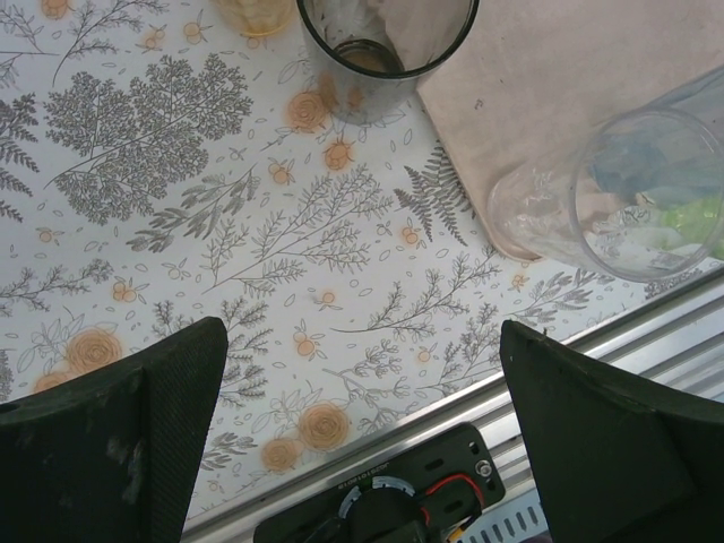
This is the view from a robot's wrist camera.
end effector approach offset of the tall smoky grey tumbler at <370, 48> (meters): 0.253
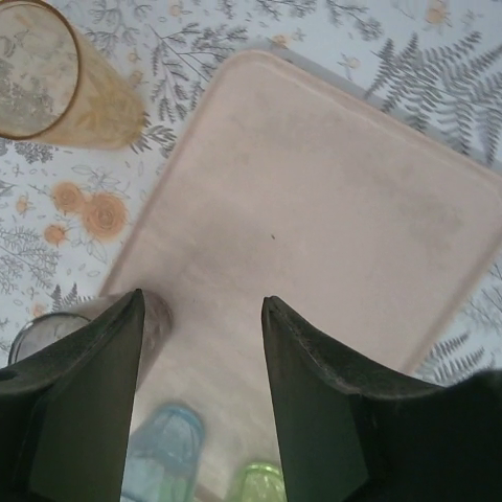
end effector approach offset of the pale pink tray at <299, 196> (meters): 0.181
